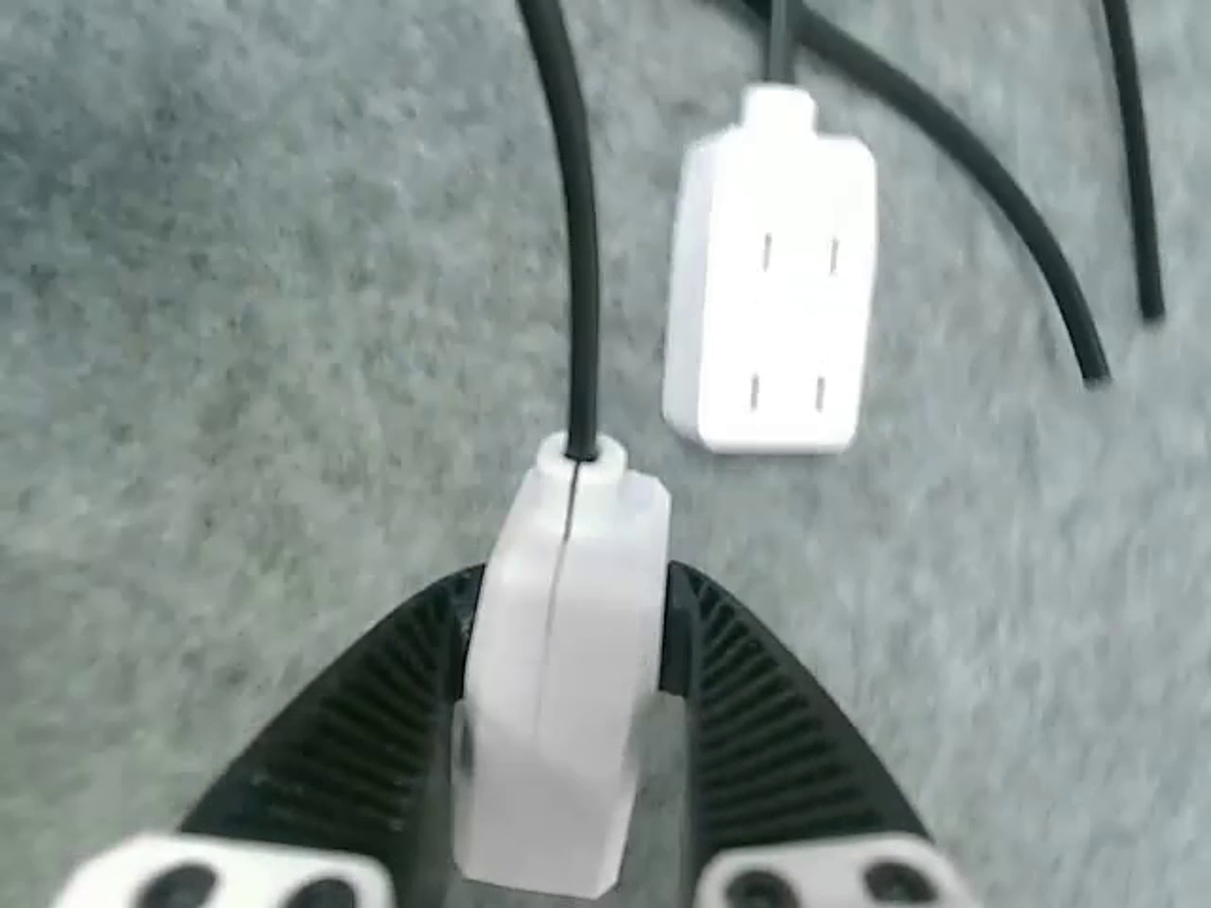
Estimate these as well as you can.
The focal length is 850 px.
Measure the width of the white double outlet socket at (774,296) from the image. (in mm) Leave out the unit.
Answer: 34
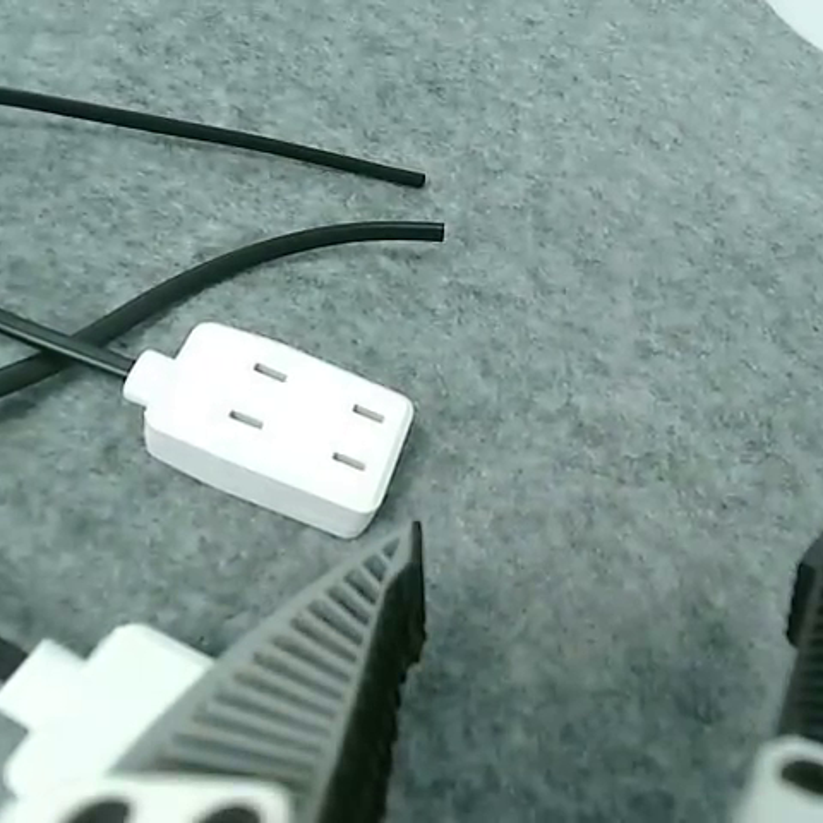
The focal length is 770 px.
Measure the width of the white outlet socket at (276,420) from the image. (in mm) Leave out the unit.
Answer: 33
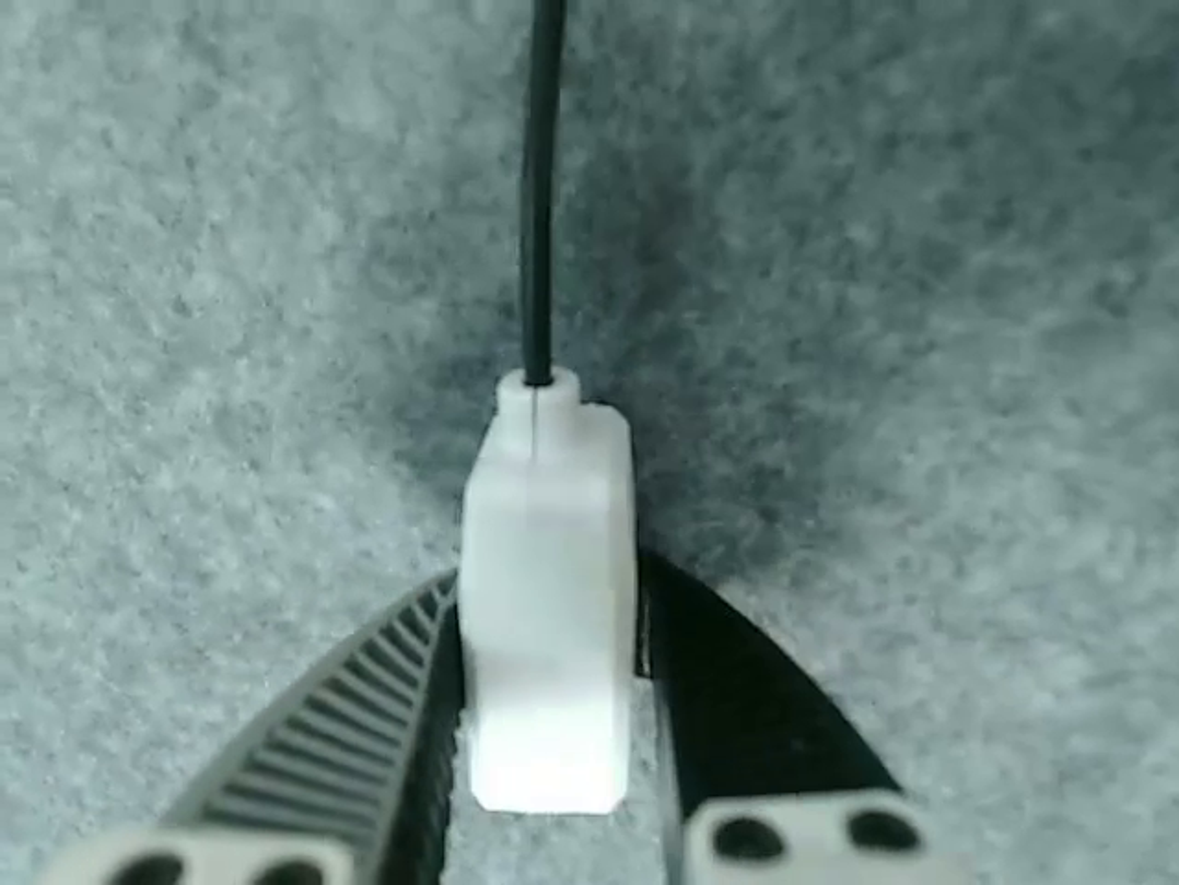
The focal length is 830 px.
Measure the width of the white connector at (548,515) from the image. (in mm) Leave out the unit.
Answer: 23
